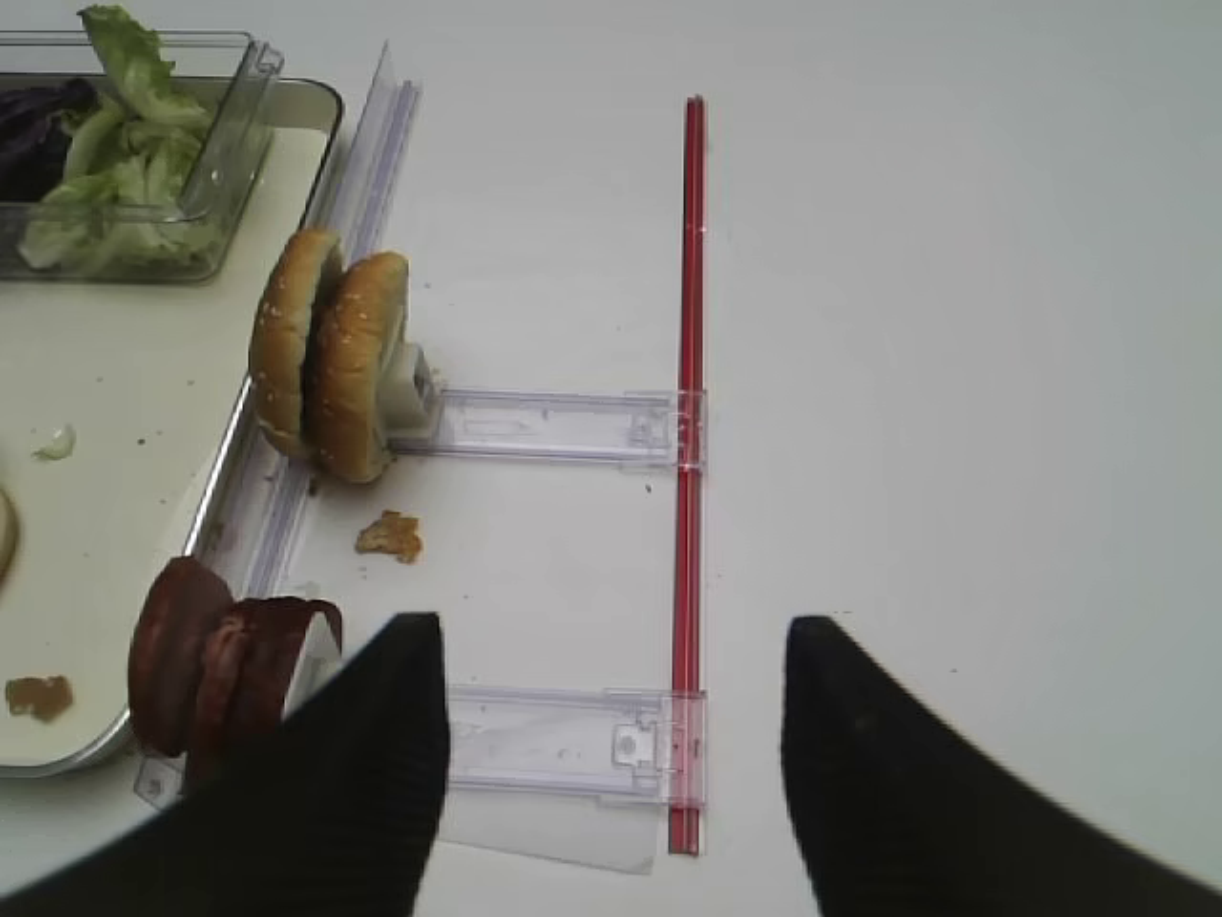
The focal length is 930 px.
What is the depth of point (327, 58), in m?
0.56
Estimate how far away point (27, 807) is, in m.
0.31
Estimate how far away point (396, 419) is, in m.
0.38
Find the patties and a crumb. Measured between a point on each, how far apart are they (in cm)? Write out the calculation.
Patties: at (212, 658), depth: about 28.3 cm
Crumb: at (388, 535), depth: about 37.2 cm
Gap across the image: about 4.0 cm
Depth gap = 37.2 - 28.3 = 8.9 cm
Distance = sqrt(gap across the image^2 + depth gap^2) = sqrt(4.0^2 + 8.9^2) = 9.8 cm
